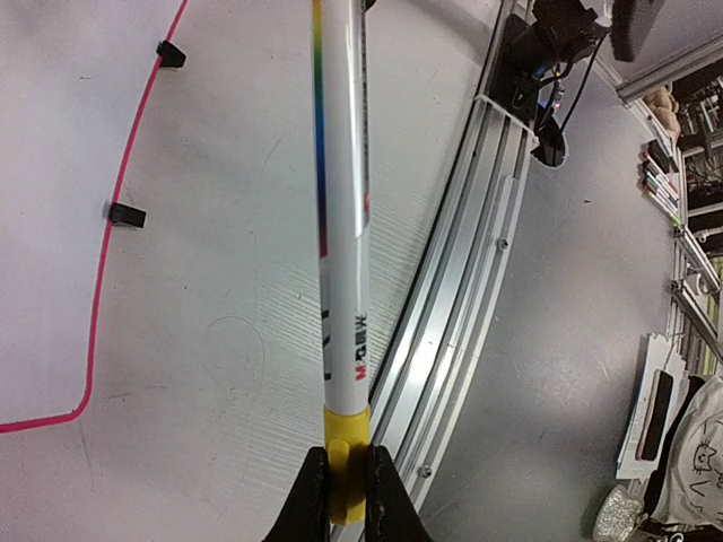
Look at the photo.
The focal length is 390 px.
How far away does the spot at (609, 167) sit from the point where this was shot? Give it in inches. I'd estimate 20.1 in.
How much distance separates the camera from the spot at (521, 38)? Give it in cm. The camera is 41.9 cm from the spot at (521, 38).
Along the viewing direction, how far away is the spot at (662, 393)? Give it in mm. Around 478 mm.
